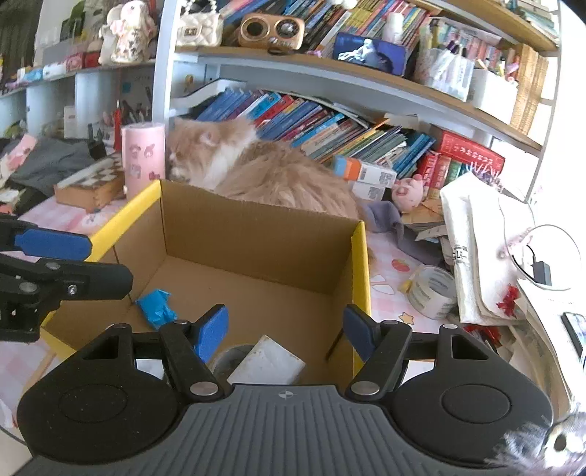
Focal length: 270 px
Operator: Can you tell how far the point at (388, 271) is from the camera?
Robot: roughly 44.8 cm
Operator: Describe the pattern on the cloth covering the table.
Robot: The cloth is pale pink with a scattered floral print.
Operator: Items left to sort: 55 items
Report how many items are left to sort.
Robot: There are 55 items left to sort.
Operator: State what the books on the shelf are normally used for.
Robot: Reading
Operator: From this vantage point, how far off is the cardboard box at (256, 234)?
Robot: roughly 30.7 cm
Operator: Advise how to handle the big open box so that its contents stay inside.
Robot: Keep it upright and support its base
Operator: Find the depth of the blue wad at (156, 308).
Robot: roughly 25.8 cm
